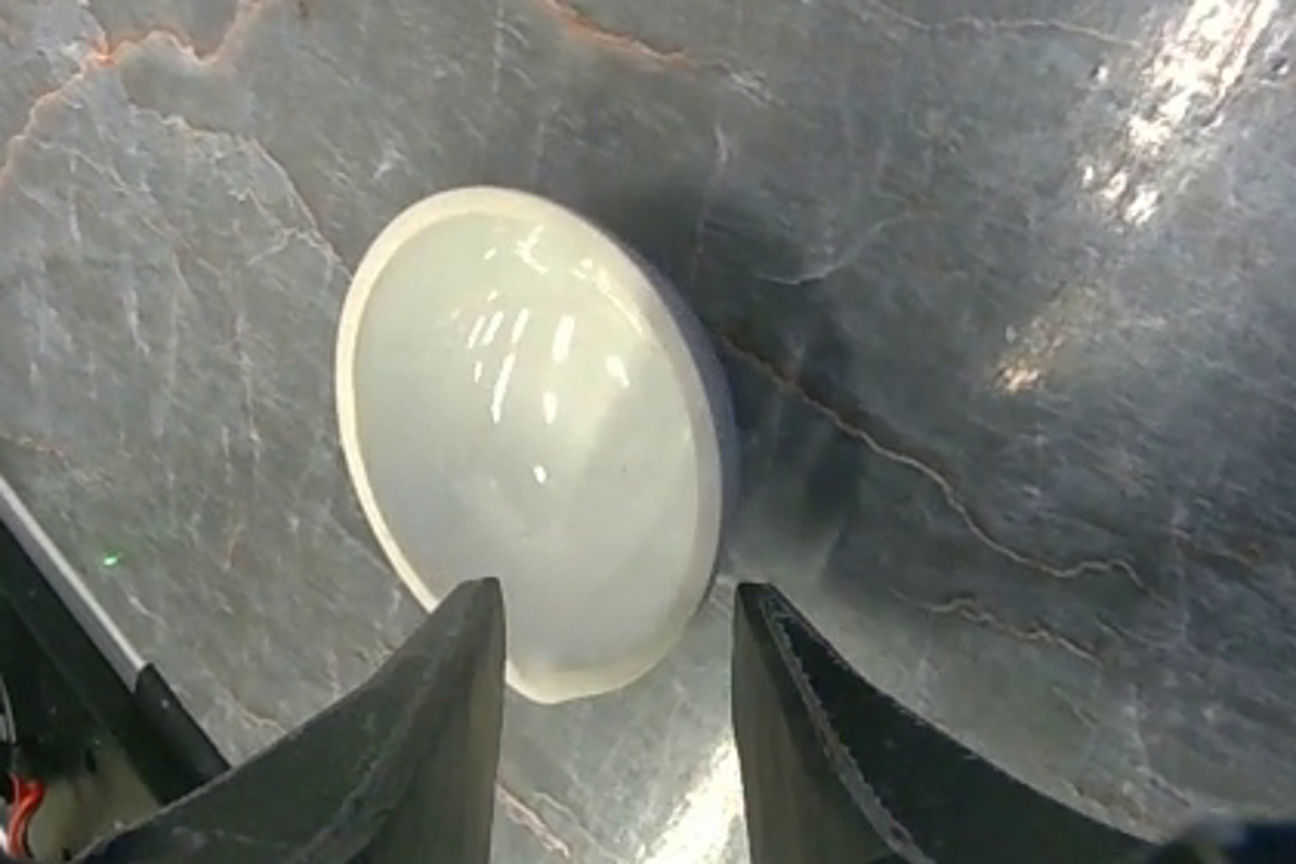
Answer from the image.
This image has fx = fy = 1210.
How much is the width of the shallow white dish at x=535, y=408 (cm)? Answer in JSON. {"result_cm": 6.3}
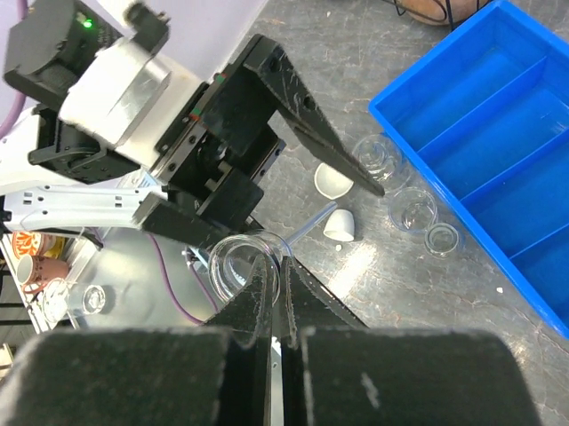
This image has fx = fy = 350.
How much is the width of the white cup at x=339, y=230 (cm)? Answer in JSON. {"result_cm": 4.1}
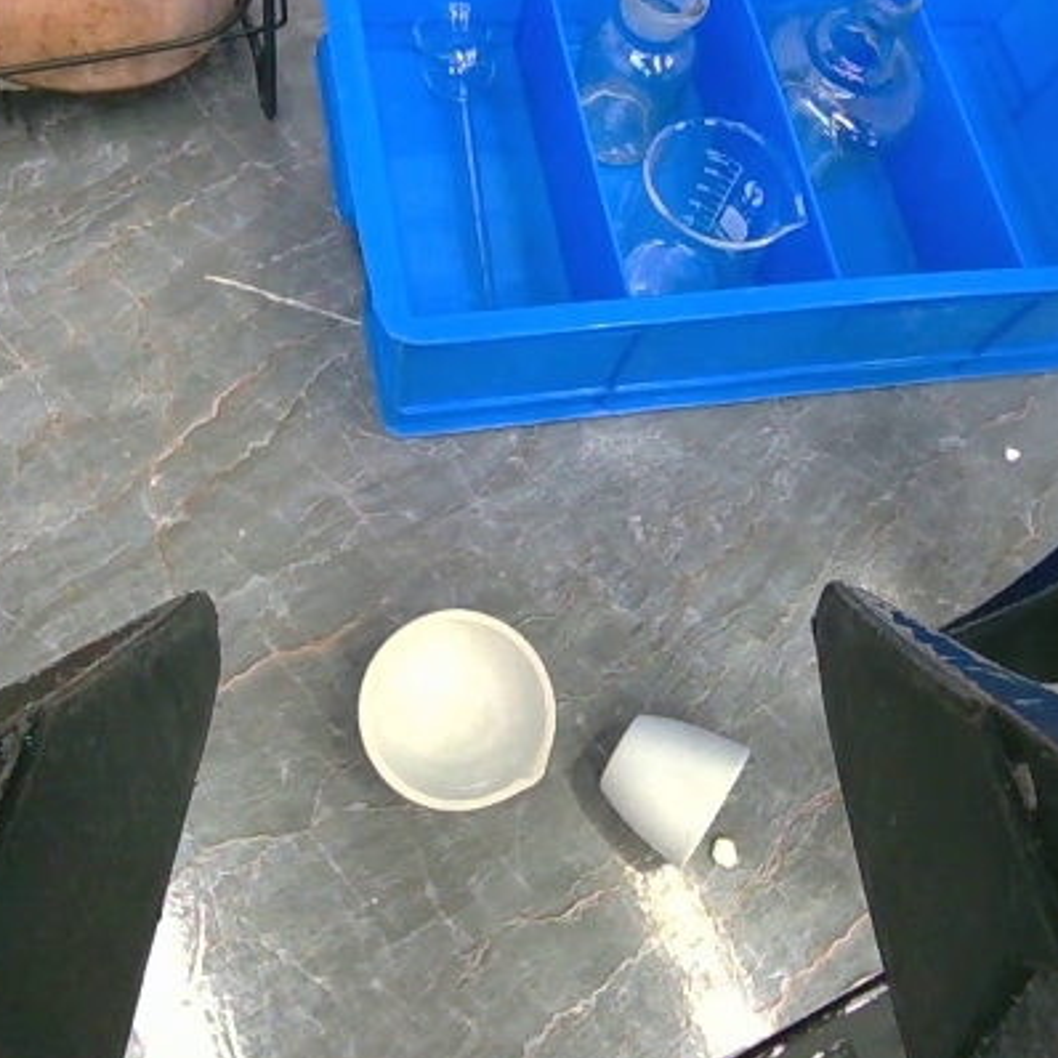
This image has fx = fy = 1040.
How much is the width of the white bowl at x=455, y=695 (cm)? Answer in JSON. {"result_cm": 6.4}
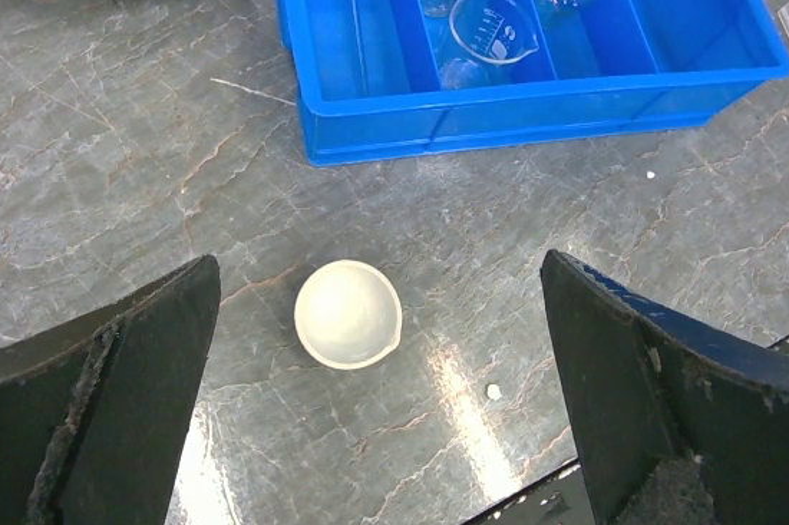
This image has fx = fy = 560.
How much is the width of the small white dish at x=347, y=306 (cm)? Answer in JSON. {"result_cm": 6.4}
